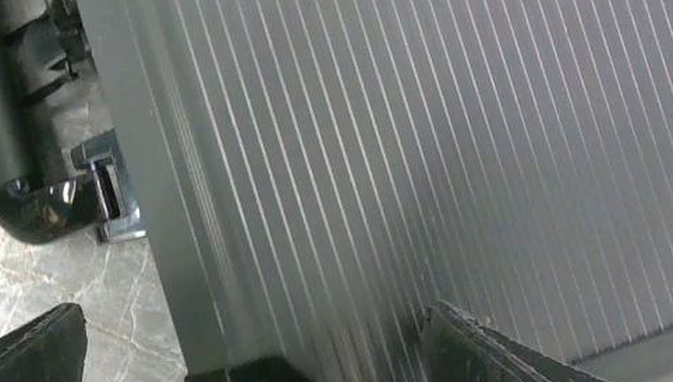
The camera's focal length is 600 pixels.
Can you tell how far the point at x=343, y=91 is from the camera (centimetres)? 15.8 centimeters
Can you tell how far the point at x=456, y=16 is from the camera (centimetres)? 16.9 centimeters
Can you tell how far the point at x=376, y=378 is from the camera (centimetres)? 14.7 centimeters
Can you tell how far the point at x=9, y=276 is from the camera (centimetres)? 22.2 centimeters
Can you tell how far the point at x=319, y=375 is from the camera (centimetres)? 14.4 centimeters
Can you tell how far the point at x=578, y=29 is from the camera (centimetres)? 17.6 centimeters
